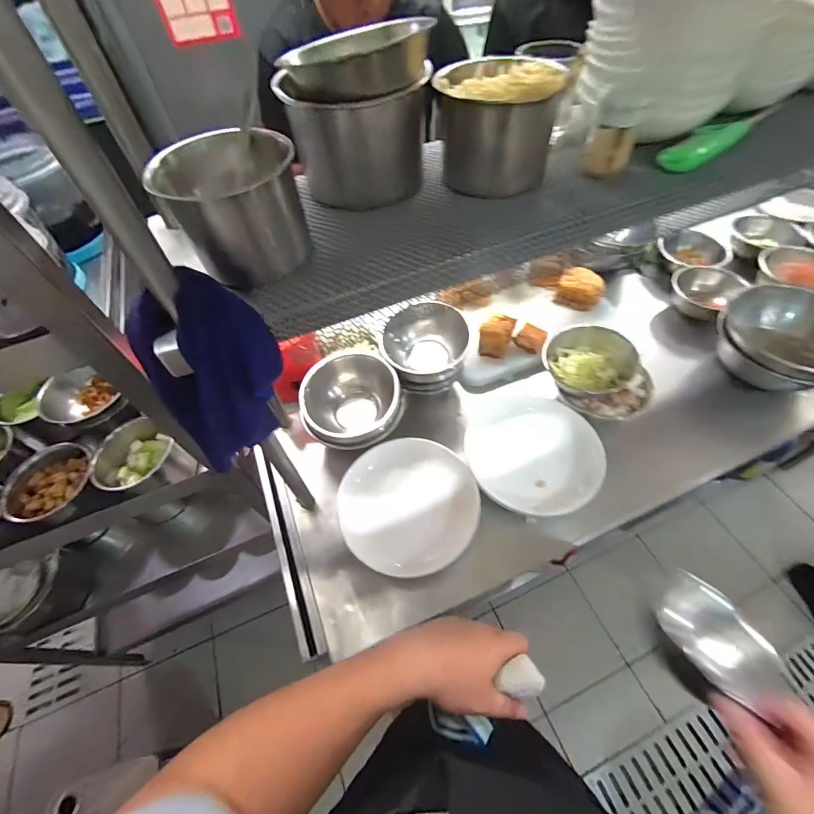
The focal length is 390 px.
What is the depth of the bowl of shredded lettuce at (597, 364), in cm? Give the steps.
Edge pixels: (542, 360), (639, 360)
Real size ≈ 17.2 cm
Apparent size = 639 - 542 = 97 px
Depth = focal length * real size / apparent size = 390 * 17.2 / 97 = 69.2 cm
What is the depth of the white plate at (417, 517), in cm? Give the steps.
Edge pixels: (336, 508), (481, 508)
Real size ≈ 24.1 cm
Apparent size = 481 - 336 = 145 px
Depth = focal length * real size / apparent size = 390 * 24.1 / 145 = 64.8 cm
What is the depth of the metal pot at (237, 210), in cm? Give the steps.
Edge pixels: (143, 188), (298, 189)
Real size ≈ 14.3 cm
Apparent size = sqrt((298 - 143)^2 + (189 - 188)^2) = 155 px
Depth = focal length * real size / apparent size = 390 * 14.3 / 155 = 36.0 cm
